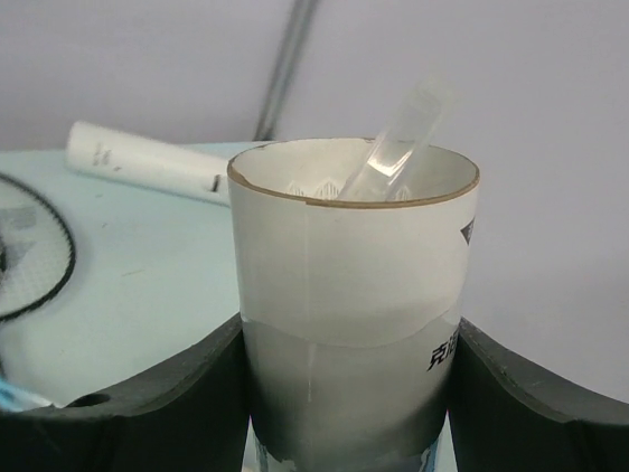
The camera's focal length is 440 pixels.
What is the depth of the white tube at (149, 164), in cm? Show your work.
Real size ≈ 6.2 cm
Edge pixels: (144, 186), (155, 141)
Size in the image = sqrt((155 - 144)^2 + (186 - 141)^2) = 46 px
Distance = focal length * real size / size in the image = 440 * 6.2 / 46 = 59.3 cm
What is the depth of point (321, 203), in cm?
8.4
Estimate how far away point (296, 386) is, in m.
0.107
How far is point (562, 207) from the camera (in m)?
0.531
